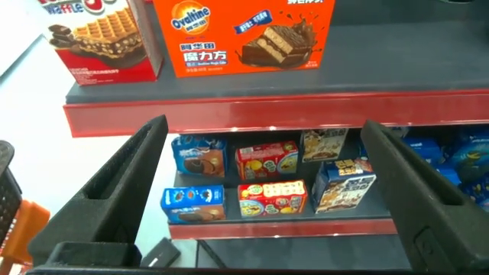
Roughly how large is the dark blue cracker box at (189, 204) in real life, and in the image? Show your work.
Actual span ≈ 12.7 cm
Edge pixels: (161, 206), (223, 203)
Apparent span = √((223 - 161)² + (206 - 203)²) = 62 px
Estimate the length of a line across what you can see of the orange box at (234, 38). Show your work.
Actual span ≈ 16.3 cm
Edge pixels: (165, 38), (325, 38)
Apparent span = 325 - 165 = 160 px
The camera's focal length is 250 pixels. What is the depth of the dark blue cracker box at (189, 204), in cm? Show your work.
Distance from the camera = focal length × actual span / apparent span = 250 × 12.7 / 62 = 51.2 cm
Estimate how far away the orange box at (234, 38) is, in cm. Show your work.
Distance from the camera = focal length × actual span / apparent span = 250 × 16.3 / 160 = 25.5 cm
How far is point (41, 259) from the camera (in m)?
0.065
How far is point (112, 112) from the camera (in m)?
0.268
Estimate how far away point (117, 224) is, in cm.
8.1
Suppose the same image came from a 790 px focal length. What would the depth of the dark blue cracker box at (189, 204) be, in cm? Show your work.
Distance from the camera = focal length × actual span / apparent span = 790 × 12.7 / 62 = 161.8 cm
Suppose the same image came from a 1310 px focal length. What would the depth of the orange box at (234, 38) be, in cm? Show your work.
Distance from the camera = focal length × actual span / apparent span = 1310 × 16.3 / 160 = 133.5 cm
